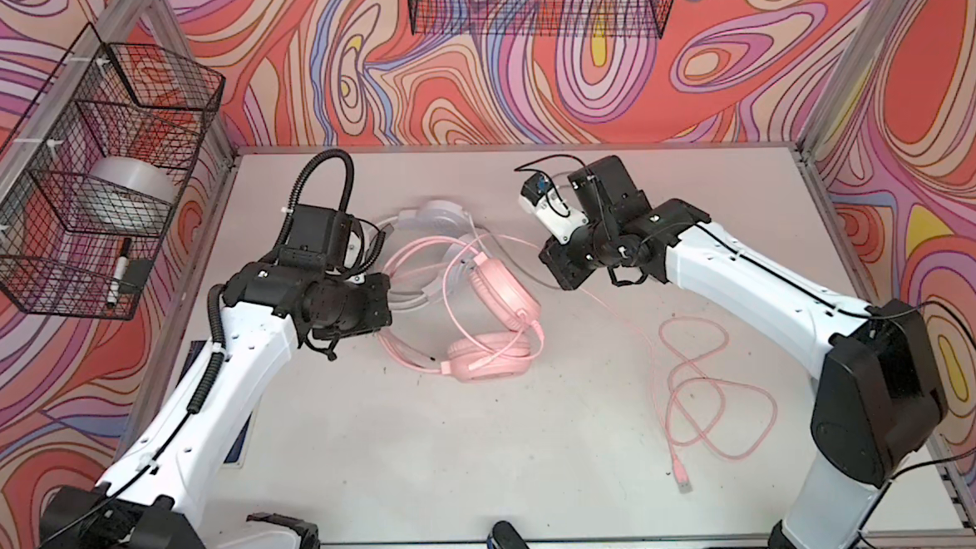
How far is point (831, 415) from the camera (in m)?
0.494
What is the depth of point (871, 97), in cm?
109.3
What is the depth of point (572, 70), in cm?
116.1
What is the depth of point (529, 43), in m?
1.114
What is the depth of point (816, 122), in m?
1.233
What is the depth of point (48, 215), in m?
0.730
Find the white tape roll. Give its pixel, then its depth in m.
(115, 192), 0.709 m
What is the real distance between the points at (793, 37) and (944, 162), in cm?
34.2
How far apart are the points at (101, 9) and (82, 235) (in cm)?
34.9
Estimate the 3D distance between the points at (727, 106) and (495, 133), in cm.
47.0
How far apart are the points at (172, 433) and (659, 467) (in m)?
0.644
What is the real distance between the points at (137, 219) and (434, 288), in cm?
42.3
